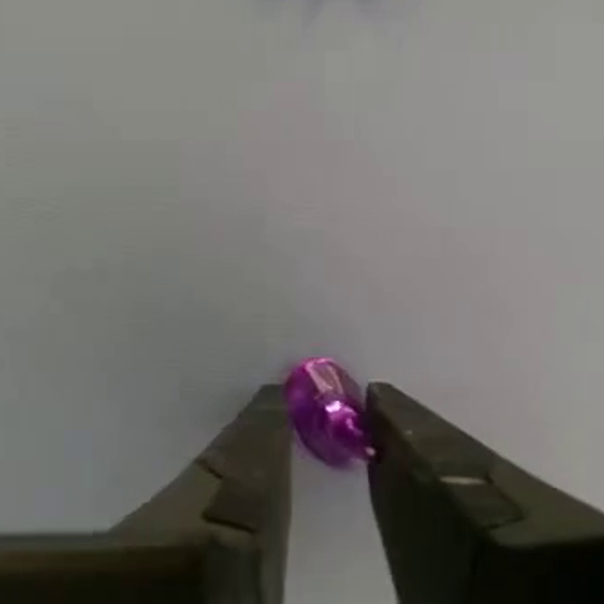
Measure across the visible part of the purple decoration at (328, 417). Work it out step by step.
Physical size: about 2.0 cm
Edge pixels: (313, 358), (341, 467)
Size in the image = sqrt((341 - 313)^2 + (467 - 358)^2) = 113 px
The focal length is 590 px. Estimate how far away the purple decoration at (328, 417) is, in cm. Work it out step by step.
Depth = focal length * physical size / size in the image = 590 * 2.0 / 113 = 10.4 cm
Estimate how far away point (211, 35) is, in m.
0.099
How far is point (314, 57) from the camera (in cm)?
10.3
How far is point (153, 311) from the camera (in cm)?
10.2
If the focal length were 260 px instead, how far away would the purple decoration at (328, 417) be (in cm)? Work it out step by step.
Depth = focal length * physical size / size in the image = 260 * 2.0 / 113 = 4.6 cm
